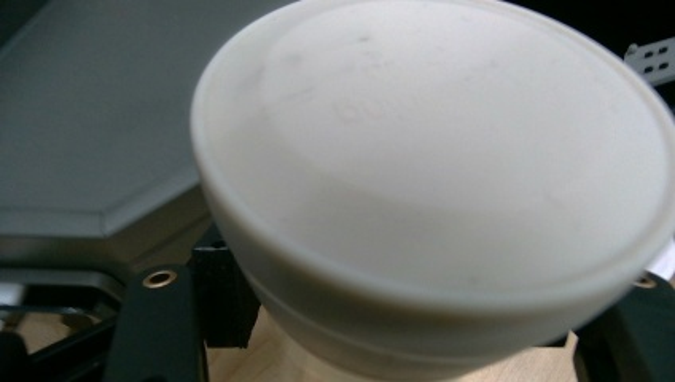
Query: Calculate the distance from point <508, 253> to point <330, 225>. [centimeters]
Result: approx. 3.2 centimeters
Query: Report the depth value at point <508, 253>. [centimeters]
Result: approx. 6.0 centimeters
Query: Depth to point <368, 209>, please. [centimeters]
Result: approx. 6.4 centimeters
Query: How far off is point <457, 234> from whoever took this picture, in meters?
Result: approx. 0.062 meters
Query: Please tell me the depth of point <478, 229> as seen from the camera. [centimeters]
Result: approx. 6.2 centimeters
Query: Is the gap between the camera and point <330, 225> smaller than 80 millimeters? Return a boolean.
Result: true
